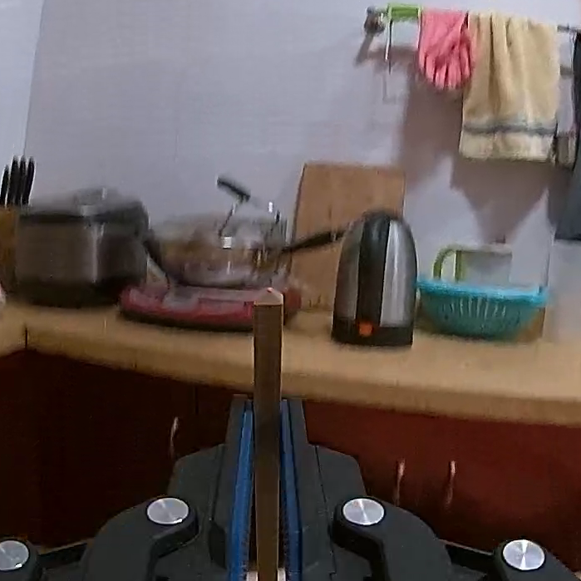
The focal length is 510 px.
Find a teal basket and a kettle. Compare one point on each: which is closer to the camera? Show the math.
Teal basket: pixel (463, 309), depth: about 94.3 cm
Kettle: pixel (375, 272), depth: about 83.6 cm
Depths: 83.6 < 94.3
Closer to the camera: kettle
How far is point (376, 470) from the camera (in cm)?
70.9
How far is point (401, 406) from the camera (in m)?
0.683
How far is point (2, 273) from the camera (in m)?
1.090
